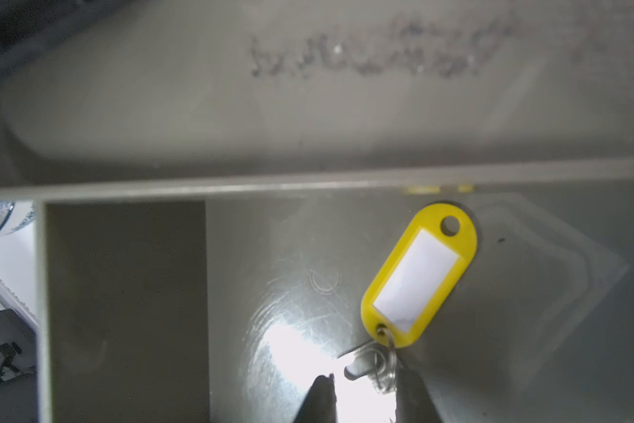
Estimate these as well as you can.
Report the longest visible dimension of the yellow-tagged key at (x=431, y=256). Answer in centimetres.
5.1 cm
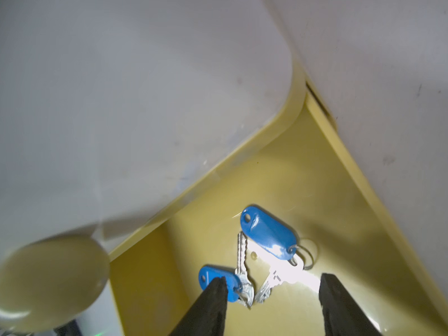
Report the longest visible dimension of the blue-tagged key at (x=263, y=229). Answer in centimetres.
4.7 cm
